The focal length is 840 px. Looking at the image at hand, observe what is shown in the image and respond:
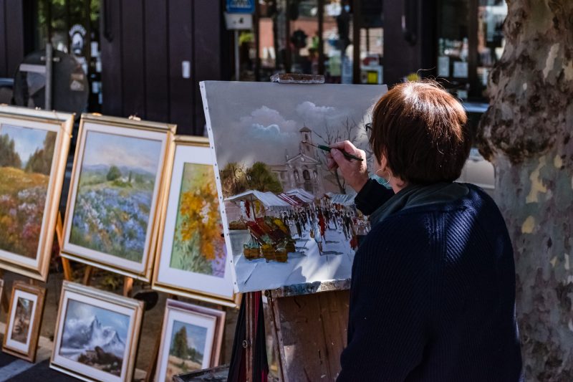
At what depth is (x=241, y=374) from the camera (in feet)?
8.93

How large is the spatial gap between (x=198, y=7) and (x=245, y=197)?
7762 mm

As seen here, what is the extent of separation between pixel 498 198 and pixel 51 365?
242 cm

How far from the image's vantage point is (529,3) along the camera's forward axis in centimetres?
309

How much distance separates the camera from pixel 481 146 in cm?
325

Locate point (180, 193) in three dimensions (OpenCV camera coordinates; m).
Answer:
(-0.48, 0.01, 3.83)

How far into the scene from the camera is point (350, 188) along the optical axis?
2.83 metres

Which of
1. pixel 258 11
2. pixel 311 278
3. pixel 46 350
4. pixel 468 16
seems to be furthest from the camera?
pixel 258 11

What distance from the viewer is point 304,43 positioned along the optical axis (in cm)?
979

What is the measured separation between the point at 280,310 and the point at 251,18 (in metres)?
7.92

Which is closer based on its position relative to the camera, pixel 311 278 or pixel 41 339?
pixel 311 278

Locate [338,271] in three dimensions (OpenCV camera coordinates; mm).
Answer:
(164, 253, 2652)

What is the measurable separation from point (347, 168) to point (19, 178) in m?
2.58

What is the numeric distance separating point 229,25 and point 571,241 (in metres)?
7.13

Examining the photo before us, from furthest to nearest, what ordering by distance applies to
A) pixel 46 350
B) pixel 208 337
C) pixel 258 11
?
pixel 258 11, pixel 46 350, pixel 208 337

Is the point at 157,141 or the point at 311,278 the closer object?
the point at 311,278

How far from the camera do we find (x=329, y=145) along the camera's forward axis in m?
2.76

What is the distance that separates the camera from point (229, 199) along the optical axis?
2621mm

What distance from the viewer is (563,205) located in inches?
120

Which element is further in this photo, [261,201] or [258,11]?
[258,11]

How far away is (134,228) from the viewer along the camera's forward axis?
4012 millimetres

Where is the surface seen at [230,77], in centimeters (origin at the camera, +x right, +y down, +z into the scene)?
(-68, -138, 1024)

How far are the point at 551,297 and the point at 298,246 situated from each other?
1069mm
